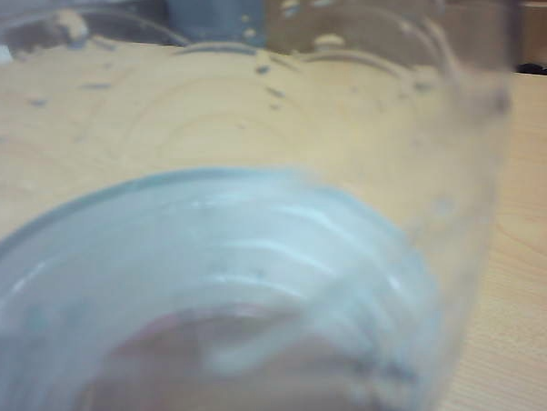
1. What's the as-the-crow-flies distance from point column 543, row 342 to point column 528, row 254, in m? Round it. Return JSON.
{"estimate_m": 0.07}
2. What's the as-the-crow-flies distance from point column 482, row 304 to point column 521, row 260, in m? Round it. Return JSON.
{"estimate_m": 0.05}
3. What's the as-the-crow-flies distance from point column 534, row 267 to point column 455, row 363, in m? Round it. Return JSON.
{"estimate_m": 0.09}
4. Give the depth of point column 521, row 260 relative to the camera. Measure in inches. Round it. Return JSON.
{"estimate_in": 10}
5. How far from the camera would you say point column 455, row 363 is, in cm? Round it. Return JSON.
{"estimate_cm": 19}
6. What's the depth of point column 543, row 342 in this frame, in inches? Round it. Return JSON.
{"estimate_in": 8}
